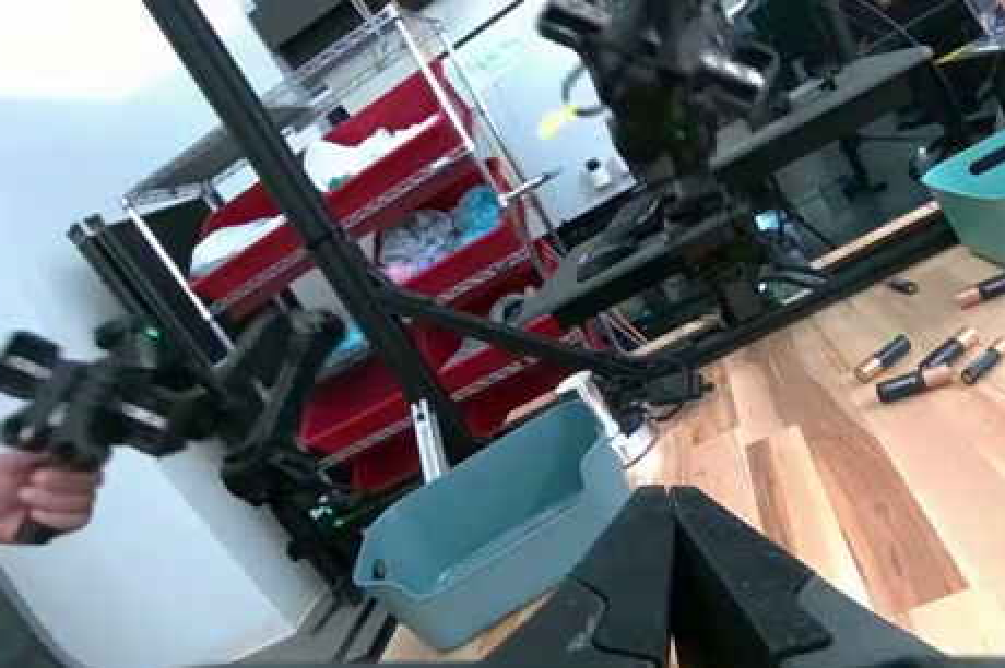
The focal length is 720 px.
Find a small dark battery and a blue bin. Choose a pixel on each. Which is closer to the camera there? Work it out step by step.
Small dark battery: at (955, 348), depth: about 49.9 cm
Blue bin: at (518, 509), depth: about 63.7 cm
Comparison: 49.9 < 63.7
Answer: small dark battery
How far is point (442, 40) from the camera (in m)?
2.73
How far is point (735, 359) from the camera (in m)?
0.73
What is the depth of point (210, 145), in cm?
268.6
